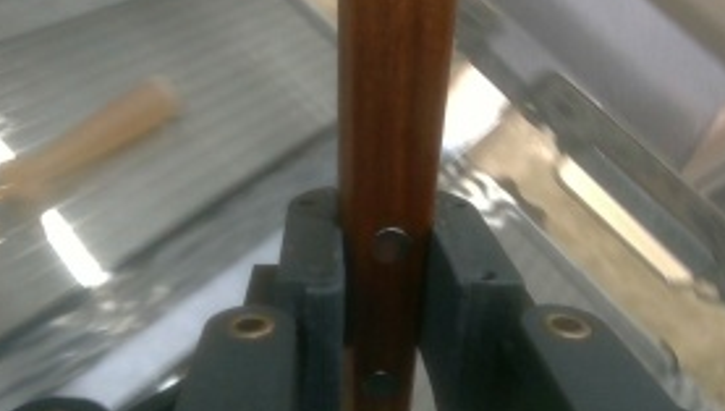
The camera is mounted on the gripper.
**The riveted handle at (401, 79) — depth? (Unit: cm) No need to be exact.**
Approximately 7 centimeters.

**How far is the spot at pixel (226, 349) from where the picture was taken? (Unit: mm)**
Approximately 60 millimeters.

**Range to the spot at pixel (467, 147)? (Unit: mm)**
Approximately 325 millimeters.

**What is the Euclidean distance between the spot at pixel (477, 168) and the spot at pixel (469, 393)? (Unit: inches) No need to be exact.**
Approximately 10 inches.

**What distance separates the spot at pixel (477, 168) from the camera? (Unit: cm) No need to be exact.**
Approximately 32 centimeters.

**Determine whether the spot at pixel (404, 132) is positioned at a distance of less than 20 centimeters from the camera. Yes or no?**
Yes.

